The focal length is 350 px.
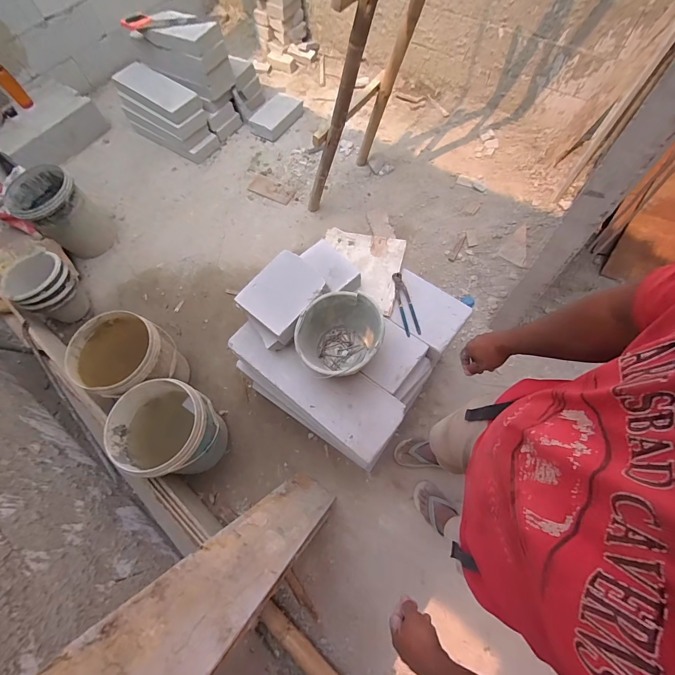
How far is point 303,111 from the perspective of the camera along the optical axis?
2265 millimetres

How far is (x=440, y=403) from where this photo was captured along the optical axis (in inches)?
56.57

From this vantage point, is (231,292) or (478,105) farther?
(478,105)

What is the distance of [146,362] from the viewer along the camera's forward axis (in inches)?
50.89

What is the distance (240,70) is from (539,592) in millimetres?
2651

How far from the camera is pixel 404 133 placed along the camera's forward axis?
211.2cm

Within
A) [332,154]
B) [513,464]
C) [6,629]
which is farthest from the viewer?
[332,154]

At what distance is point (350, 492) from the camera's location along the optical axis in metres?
1.344

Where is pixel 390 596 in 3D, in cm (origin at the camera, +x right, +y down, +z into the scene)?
(18.3, 88.8, 120.0)

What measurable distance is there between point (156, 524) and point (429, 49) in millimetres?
2845

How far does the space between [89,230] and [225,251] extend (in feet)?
2.354

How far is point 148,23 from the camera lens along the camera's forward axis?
1862 mm

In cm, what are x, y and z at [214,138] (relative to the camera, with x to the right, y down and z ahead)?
(-76.1, -123.1, 216.7)

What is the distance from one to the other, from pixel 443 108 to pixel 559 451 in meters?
2.563

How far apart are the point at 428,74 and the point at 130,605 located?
2771mm

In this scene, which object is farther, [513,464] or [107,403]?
[107,403]

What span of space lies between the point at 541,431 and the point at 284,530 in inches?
32.83

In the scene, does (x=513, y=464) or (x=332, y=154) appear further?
(x=332, y=154)

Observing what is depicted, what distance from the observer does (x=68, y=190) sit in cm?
166.3

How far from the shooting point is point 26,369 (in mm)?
1631

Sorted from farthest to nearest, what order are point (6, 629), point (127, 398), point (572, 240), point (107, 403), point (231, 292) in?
point (231, 292) → point (107, 403) → point (127, 398) → point (572, 240) → point (6, 629)

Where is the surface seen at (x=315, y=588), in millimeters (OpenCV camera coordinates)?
(-75, 873, 1217)

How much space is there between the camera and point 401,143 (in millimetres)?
2060
